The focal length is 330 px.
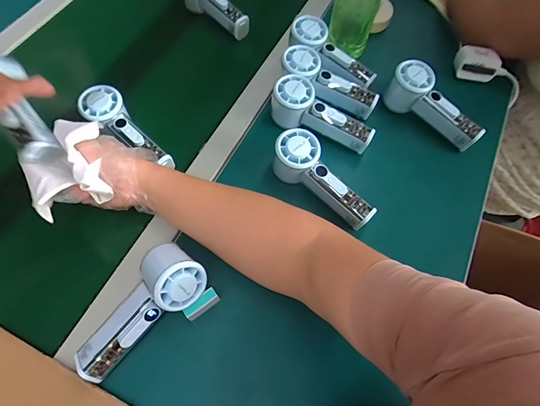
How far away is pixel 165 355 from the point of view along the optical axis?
0.374 meters

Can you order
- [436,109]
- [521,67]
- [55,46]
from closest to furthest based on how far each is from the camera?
1. [436,109]
2. [521,67]
3. [55,46]

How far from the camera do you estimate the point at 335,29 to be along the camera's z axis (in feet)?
1.715

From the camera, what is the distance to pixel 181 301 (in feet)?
1.165

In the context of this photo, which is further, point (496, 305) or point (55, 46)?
point (55, 46)

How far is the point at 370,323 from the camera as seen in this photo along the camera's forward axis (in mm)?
276

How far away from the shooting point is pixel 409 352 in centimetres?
24.5

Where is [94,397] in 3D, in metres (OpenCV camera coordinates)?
(-0.181, 0.201, 0.343)

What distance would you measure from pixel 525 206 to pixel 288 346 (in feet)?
2.192

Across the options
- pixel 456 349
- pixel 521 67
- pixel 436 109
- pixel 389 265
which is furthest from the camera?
pixel 521 67

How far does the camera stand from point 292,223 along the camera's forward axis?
13.91 inches

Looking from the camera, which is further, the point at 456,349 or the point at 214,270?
the point at 214,270

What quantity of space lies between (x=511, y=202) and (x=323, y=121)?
538 mm

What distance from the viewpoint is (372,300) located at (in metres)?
0.280

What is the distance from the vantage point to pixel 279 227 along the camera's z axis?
0.352 meters

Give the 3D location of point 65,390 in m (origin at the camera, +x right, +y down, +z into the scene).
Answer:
(-0.213, 0.196, 0.347)

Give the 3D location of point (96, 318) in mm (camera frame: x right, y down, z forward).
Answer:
(-203, 136, 390)

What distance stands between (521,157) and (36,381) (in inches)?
34.59

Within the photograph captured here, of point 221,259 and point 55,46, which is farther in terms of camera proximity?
point 55,46

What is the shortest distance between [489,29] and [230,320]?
512 mm

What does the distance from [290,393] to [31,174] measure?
376 mm

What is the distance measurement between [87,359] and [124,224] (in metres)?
0.189

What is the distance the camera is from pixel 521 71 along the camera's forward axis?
23.43 inches
